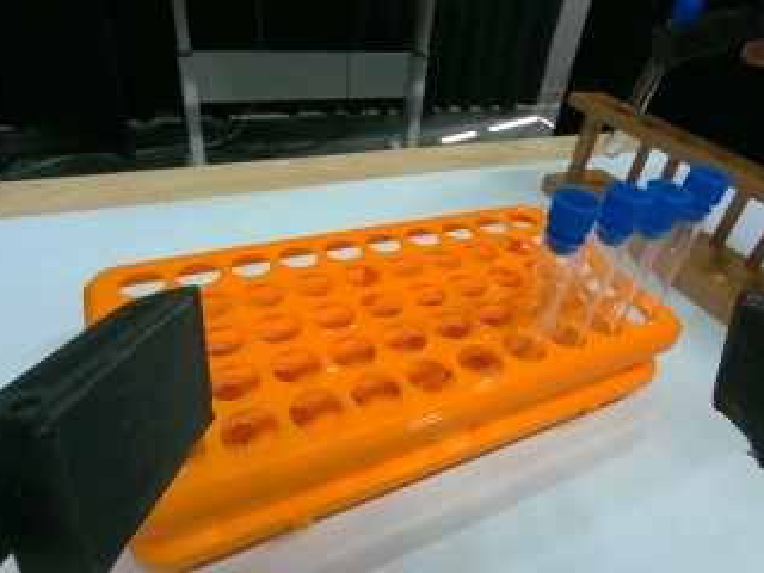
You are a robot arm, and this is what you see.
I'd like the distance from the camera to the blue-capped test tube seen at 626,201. Maybe 17.9cm.
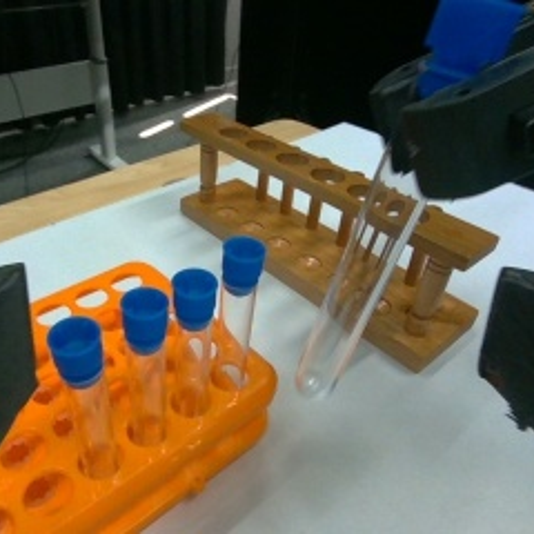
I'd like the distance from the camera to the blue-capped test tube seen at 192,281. Maybe 17.2cm.
